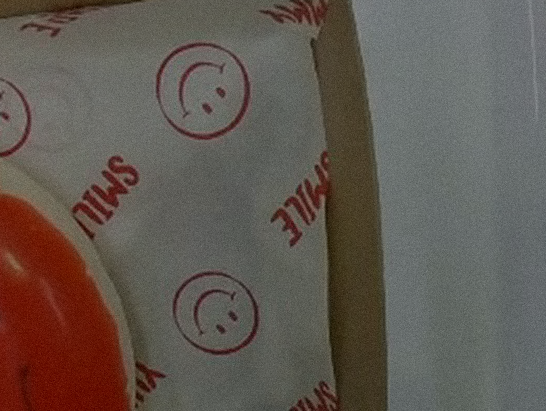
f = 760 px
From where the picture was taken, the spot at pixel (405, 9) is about 14.0 centimeters away.
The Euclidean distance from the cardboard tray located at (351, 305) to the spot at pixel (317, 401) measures 2.6 centimeters.
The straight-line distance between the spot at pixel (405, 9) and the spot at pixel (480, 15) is 1.5 centimeters.
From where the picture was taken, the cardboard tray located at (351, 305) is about 14.1 centimeters away.
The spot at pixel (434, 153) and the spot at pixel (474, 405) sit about 5.5 centimeters from each other.
